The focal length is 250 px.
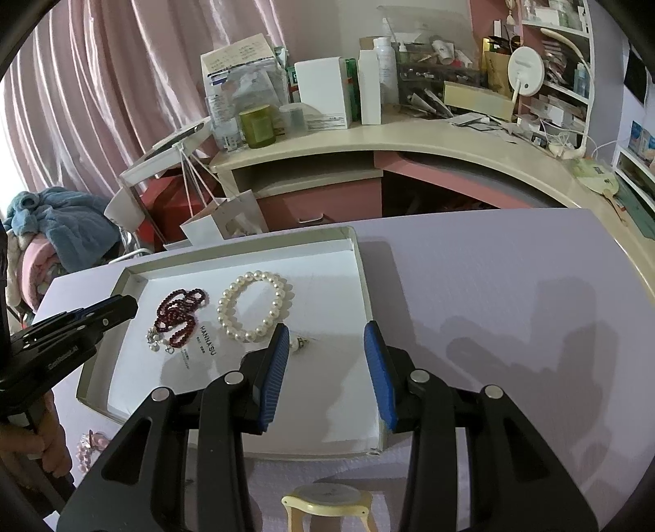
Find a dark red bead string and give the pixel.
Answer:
[179,310]

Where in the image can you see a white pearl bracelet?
[254,305]

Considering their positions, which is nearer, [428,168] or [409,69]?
[428,168]

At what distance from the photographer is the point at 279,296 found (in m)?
0.218

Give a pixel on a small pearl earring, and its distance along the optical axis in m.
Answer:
[296, 343], 0.185 m

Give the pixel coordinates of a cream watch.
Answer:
[327,499]

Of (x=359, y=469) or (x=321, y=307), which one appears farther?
(x=321, y=307)

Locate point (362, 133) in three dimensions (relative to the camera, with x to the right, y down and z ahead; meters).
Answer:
(0.083, -0.306, 0.524)

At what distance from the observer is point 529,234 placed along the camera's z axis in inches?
8.93

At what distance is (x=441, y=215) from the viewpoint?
0.881 feet

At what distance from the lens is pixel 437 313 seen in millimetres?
189

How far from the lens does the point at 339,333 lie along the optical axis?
191 millimetres

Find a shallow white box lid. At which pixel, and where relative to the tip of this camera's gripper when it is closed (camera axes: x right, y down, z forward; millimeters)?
[356,263], offset (24, -38, 89)

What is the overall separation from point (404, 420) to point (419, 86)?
0.848 m

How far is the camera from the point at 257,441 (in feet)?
0.457

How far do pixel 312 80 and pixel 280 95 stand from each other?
89 millimetres

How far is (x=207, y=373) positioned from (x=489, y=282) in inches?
10.26

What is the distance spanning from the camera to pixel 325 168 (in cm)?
59.7

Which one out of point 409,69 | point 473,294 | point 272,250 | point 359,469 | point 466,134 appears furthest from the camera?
point 409,69

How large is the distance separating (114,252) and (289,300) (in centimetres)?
116.4

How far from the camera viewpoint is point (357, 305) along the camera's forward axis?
205mm

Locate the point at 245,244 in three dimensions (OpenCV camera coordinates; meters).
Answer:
(-0.083, -0.022, 0.249)
